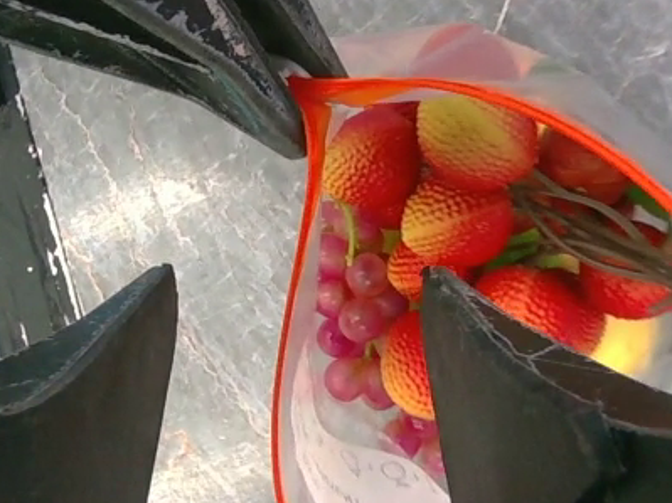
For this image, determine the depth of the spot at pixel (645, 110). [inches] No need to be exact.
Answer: 14 in
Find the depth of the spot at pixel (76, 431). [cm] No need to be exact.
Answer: 8 cm
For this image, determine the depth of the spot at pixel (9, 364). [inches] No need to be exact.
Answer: 4 in
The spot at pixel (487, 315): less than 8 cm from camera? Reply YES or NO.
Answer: NO
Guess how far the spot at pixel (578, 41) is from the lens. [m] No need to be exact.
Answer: 0.37 m
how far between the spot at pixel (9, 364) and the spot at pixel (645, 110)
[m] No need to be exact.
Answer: 0.36 m
